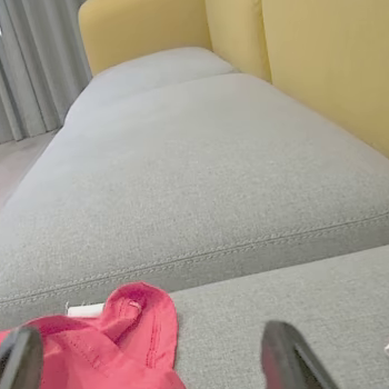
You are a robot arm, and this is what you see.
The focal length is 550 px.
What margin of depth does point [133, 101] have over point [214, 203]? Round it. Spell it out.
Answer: Seventy-four centimetres.
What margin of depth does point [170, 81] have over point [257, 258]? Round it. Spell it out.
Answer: One hundred five centimetres.
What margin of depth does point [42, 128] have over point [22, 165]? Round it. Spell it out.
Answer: Seventy-six centimetres.
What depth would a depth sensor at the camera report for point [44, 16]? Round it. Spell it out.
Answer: Three hundred forty-two centimetres.
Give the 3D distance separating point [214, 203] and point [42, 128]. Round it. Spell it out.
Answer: Three hundred seventeen centimetres.
